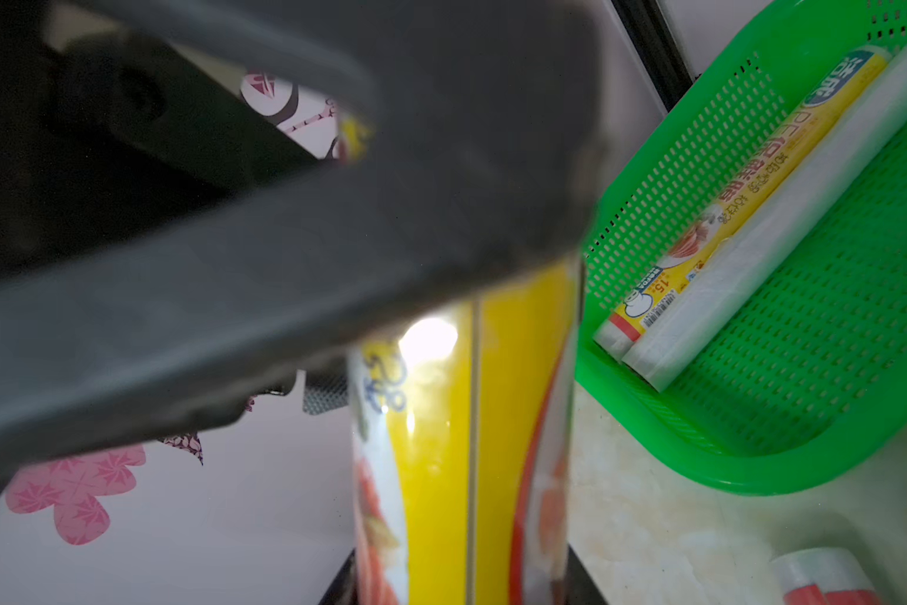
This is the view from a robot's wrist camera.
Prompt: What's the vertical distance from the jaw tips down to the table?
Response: 24.8 centimeters

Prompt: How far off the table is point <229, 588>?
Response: 11.8 centimeters

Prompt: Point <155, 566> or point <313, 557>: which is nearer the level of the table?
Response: point <313, 557>

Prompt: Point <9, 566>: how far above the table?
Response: 32.2 centimeters

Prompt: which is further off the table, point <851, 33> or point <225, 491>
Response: point <225, 491>

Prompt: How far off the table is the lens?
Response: 32.4 centimeters

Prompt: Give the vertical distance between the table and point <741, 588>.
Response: 0.0 centimeters

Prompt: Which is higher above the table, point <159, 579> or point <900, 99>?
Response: point <159, 579>

